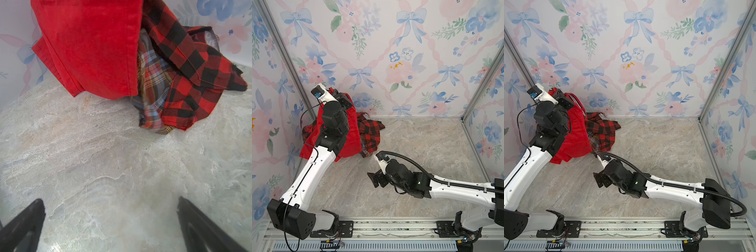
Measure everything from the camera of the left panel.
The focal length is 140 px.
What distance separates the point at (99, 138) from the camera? 35.0 centimetres.
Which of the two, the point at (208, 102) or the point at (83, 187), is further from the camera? The point at (208, 102).
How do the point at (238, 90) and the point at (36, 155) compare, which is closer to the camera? The point at (36, 155).
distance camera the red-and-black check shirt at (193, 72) 36.4 centimetres.
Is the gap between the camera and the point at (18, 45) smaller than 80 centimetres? Yep.
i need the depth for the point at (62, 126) 37.3 centimetres.
